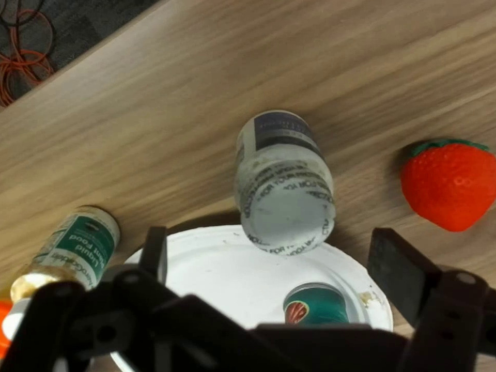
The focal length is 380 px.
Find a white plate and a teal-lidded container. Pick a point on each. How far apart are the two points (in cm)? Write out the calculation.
White plate: pixel (241, 278), depth ≈ 28.5 cm
Teal-lidded container: pixel (314, 303), depth ≈ 26.3 cm
Gap in the image plane ≈ 5.0 cm
Depth gap = 28.5 − 26.3 = 2.2 cm
Straight-line distance = √(gap in the image plane² + depth gap²) = √(5.0² + 2.2²) = 5.5 cm
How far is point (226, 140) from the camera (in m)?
0.236
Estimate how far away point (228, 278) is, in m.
0.286
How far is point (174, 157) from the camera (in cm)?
24.6
